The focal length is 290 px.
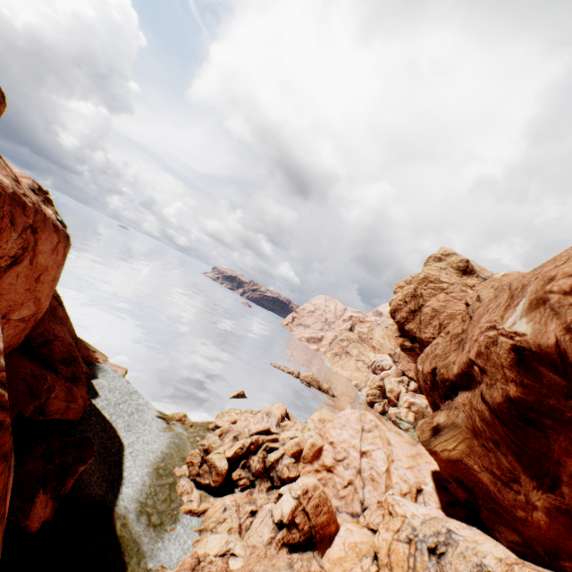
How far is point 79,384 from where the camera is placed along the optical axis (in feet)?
71.8

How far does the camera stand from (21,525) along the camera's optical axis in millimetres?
11141

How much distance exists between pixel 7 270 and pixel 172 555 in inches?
728

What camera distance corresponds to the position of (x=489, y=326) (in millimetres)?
13781

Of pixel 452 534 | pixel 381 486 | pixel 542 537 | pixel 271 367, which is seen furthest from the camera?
pixel 271 367

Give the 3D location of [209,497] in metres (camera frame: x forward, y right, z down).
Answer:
(20.91, -5.59, 15.45)

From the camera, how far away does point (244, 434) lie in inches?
1044

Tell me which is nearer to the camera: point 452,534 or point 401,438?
point 452,534

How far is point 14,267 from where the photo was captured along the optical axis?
1634 cm

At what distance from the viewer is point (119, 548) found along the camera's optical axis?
46.9 ft

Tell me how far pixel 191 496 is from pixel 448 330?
892 inches

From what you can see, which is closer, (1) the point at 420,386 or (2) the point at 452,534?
(2) the point at 452,534

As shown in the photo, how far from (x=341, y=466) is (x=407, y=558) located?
887 centimetres

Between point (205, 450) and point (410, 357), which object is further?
point (410, 357)

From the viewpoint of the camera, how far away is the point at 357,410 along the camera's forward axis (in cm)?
2512

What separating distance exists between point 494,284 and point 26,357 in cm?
3409

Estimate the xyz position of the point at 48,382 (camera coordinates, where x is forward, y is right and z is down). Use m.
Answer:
(18.84, -15.63, 6.33)

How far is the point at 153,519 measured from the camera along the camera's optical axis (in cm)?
1738

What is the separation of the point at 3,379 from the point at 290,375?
6823 cm

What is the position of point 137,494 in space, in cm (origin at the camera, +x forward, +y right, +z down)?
(1831, -953, 1336)

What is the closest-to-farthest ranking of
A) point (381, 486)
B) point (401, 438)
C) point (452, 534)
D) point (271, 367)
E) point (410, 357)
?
point (452, 534), point (381, 486), point (401, 438), point (410, 357), point (271, 367)

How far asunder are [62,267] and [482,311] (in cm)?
2909

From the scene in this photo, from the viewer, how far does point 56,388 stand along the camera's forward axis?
19.0 m
